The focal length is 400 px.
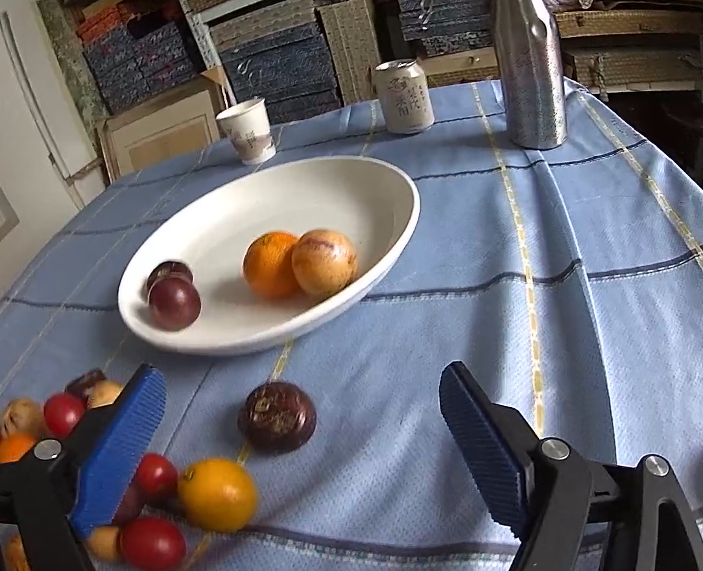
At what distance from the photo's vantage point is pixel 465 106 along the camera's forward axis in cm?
50.4

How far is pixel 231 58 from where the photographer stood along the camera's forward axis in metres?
1.237

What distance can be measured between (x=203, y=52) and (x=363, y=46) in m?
0.588

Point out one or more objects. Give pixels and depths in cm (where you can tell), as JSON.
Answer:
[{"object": "yellow-orange fruit", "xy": [218, 494], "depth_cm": 15.1}, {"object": "white bowl", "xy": [386, 234]}, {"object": "dark brown fruit", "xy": [276, 416], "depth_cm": 19.1}]

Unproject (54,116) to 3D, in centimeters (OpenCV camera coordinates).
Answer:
(-119.3, -68.0, 118.6)

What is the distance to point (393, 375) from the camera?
219mm

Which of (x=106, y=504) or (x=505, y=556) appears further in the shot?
(x=505, y=556)

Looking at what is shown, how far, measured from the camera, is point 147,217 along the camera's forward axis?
1.660ft

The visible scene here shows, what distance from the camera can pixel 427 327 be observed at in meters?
0.240

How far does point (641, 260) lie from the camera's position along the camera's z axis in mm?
223

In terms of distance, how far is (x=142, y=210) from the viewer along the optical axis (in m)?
0.533

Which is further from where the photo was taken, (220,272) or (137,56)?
(137,56)

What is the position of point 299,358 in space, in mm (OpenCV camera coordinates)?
(-32, 46, 246)

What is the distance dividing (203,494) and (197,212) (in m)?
0.308

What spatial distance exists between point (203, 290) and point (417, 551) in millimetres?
258

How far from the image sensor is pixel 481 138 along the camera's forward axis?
16.87 inches

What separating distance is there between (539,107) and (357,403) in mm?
338

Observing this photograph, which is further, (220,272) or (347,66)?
(347,66)
